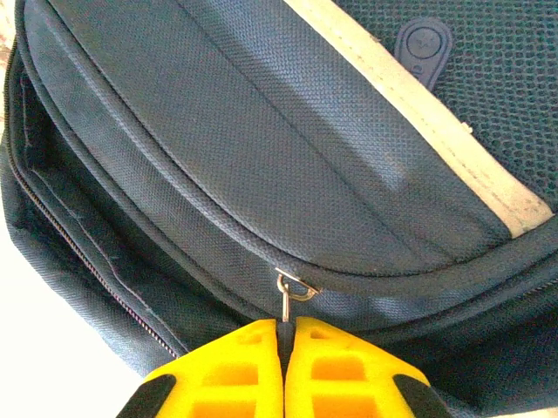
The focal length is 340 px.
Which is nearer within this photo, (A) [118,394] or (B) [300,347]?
(B) [300,347]

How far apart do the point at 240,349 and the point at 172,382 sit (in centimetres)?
1.7

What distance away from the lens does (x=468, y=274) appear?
77mm

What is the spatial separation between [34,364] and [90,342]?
0.039 m

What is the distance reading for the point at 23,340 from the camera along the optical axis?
0.208 meters

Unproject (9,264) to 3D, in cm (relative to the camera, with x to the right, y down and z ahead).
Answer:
(-18.0, 3.6, 22.3)

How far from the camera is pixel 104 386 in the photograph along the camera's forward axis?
0.627 ft

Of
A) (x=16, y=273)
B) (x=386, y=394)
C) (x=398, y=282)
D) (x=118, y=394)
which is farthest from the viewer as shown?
(x=16, y=273)

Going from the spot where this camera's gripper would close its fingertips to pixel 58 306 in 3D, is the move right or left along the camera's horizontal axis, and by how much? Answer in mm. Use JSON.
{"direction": "left", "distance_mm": 138}

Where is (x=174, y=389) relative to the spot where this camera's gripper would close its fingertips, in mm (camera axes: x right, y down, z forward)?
(-20, -3, -33)

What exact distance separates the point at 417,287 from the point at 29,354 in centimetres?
23.4

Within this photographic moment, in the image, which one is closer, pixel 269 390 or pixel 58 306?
pixel 269 390

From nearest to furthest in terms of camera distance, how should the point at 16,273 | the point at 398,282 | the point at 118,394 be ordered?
1. the point at 398,282
2. the point at 118,394
3. the point at 16,273

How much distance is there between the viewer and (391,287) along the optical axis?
0.080 m

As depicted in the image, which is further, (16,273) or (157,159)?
(16,273)

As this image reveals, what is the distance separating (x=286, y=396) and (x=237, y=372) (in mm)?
15

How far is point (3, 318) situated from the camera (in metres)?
0.214

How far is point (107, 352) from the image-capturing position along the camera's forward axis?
0.642 ft

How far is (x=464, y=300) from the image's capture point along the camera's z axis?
8.5 cm

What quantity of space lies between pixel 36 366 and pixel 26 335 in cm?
2.0

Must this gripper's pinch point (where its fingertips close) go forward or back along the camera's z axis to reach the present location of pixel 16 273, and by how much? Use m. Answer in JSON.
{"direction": "forward", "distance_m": 0.127}

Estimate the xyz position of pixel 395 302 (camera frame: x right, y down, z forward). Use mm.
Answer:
(31, 25, 90)

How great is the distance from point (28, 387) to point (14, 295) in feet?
0.188

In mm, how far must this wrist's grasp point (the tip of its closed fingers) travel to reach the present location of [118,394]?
149

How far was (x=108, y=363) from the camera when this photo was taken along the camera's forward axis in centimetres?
19.4

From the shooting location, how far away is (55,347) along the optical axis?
20.3 centimetres

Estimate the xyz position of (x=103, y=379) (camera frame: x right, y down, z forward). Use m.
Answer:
(-0.101, 0.097, 0.192)
